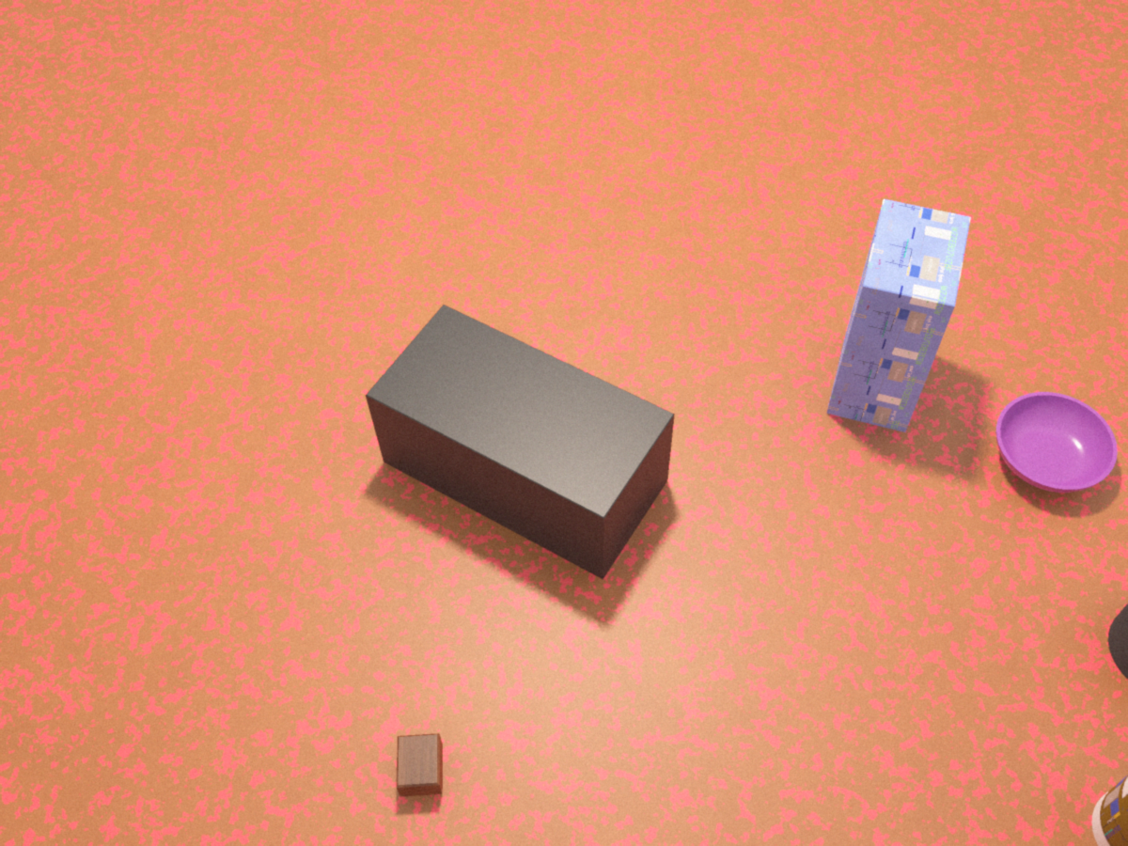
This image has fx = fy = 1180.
### How long is it, the box near x=523, y=438?
0.228 metres or so.

### open gripper how much for the block near x=419, y=765?
Probably around 0.031 metres.

### Am I right that the box near x=523, y=438 is wider than 0.06 metres? True or false?
True

### How far is the bowl near x=1056, y=442 from me, looking through this camera?
The bowl near x=1056, y=442 sits about 0.964 metres away.

